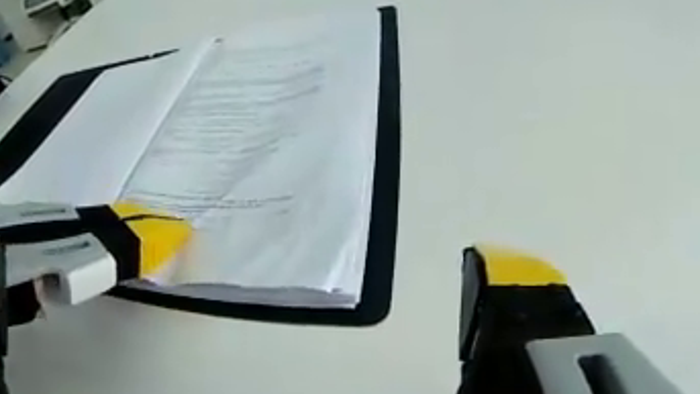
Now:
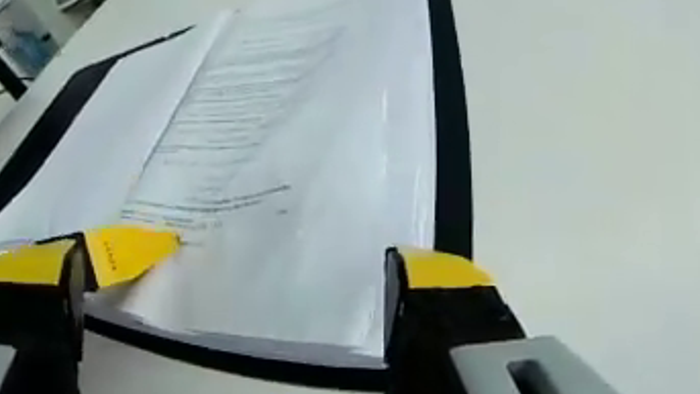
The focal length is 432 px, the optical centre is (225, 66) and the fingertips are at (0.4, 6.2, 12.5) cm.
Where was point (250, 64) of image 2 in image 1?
[233, 86]
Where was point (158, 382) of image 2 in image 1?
[168, 329]
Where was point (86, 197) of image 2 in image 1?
[79, 186]
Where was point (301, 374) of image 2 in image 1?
[287, 315]
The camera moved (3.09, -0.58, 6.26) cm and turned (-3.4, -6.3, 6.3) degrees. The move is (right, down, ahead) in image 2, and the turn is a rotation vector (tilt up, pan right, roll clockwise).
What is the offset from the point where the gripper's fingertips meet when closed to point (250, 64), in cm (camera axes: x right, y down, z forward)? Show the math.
In image 1: (233, 86)
Lens distortion: small
With the camera's turn undone = (233, 86) rotated by (3.4, 6.3, -6.3) degrees = (281, 57)
Disparity in x = 281 − 250 = 31 px
Pixels from centre = 281 − 225 = 56 px
Depth = (focal length × move right − pixels from centre × move ahead) / disparity = (432 × 3.09 − 56 × 6.26) / 31 = (1334.88 − 350.56) / 31 = 984.32 / 31 = 31.8 cm
Right of the camera = (x − centre x) × depth / focal length = (250 − 225) × 31.8 / 432 = 1.8 cm
Down from the camera = (y − centre y) × depth / focal length = (64 − 66) × 31.8 / 432 = -0.1 cm
From the fingertips = (right, down, depth) − fingertips = (1.8, -0.1, 31.8) − (0.4, 6.2, 12.5) = (1.4, -6.3, 19.3) cm
Would the fingertips close on that exact spot? no
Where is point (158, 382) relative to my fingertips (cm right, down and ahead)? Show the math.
In image 1: (168, 329)
Lens distortion: too large to triangulate
Depth by eye ≈ 15.7 cm
Right of the camera ≈ -3.1 cm
Down from the camera ≈ 14.5 cm
From the fingertips = (right, down, depth) − fingertips = (-3.1, 14.5, 15.7) − (0.4, 6.2, 12.5) = (-3.5, 8.3, 3.2) cm
Would the fingertips close on that exact spot? no
